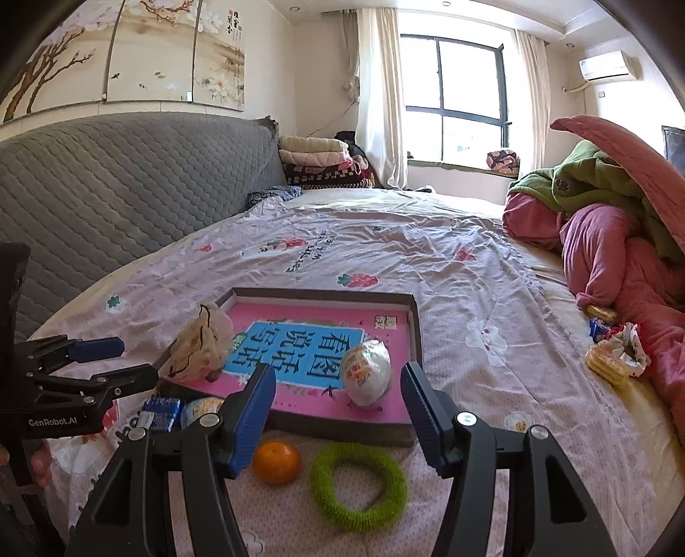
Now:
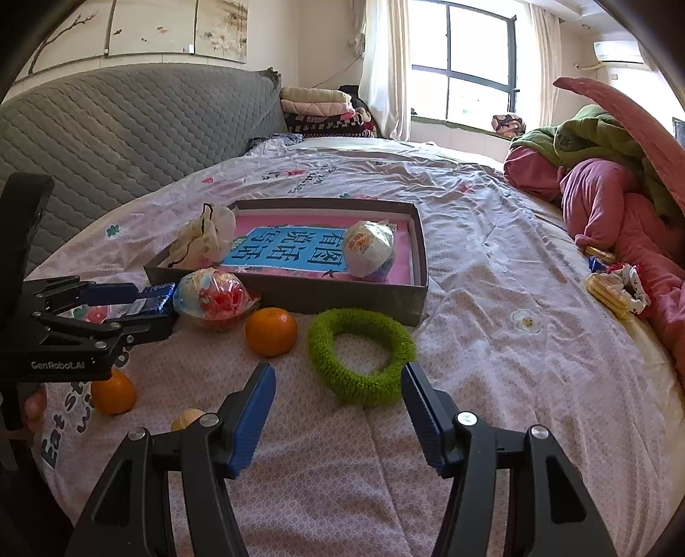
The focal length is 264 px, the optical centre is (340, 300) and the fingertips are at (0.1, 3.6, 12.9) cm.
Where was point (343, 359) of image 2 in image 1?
[342, 490]
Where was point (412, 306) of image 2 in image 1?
[407, 436]
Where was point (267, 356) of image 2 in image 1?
[273, 484]
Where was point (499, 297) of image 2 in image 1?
[495, 402]
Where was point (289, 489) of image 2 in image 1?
out of view
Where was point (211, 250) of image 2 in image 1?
[211, 361]
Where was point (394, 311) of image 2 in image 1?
[390, 439]
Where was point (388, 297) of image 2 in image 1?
[384, 430]
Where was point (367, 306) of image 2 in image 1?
[364, 438]
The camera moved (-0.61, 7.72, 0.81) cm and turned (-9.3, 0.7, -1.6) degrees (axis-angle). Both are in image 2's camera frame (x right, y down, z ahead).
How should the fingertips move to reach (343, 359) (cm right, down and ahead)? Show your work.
In image 1: (342, 490)
Lens distortion: too large to triangulate
Estimated depth ≈ 17.9 cm
Right of the camera = (x - centre x) · depth / focal length = (343 - 340) · 17.9 / 264 = 0.2 cm
Down from the camera = (y - centre y) · depth / focal length = (359 - 300) · 17.9 / 264 = 4.0 cm
Offset = (right, down, depth) - fingertips = (0.2, 4.0, 17.9) - (0.1, 3.6, 12.9) = (0.1, 0.4, 5.0) cm
Between the fingers? no
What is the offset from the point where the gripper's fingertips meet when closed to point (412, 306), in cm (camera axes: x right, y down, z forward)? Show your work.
In image 1: (407, 436)
Lens distortion: too large to triangulate
Estimated depth ≈ 20.2 cm
Right of the camera ≈ 5.7 cm
Down from the camera ≈ 0.5 cm
Offset = (right, down, depth) - fingertips = (5.7, 0.5, 20.2) - (0.1, 3.6, 12.9) = (5.6, -3.1, 7.3) cm
Between the fingers? no
